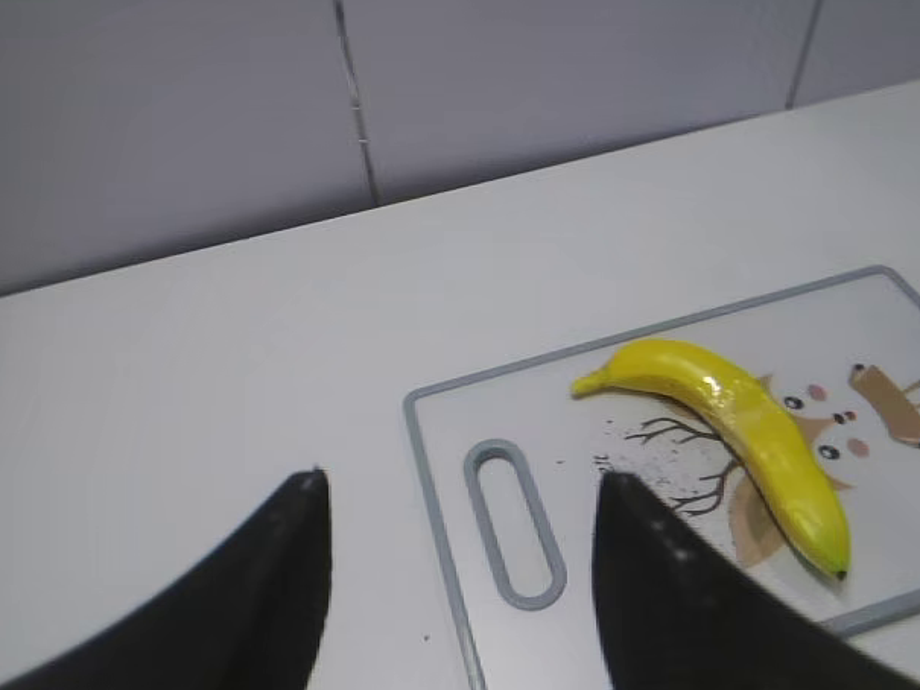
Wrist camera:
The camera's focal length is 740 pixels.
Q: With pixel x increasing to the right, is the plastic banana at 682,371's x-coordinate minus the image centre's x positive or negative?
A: positive
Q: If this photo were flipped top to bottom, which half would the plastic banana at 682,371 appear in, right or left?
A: right
